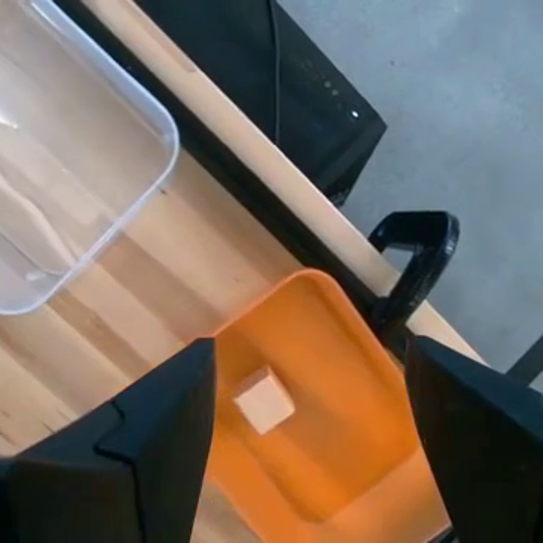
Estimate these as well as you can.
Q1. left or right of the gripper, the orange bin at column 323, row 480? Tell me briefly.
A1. Right!

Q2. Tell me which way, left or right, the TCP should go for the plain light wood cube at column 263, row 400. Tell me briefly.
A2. Left, judging by the image.

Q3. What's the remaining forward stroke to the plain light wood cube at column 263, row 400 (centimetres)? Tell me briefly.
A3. 18.6 centimeters or so.

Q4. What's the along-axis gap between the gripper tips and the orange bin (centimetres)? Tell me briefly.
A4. That'd be 19.0 centimeters.

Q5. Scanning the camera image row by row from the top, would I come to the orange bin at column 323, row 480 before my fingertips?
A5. No.

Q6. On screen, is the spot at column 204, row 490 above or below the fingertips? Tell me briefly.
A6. In the photo, the spot at column 204, row 490 is below the fingertips.

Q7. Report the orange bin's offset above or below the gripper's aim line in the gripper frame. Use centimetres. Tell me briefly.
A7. Should be 21.7 centimeters down.

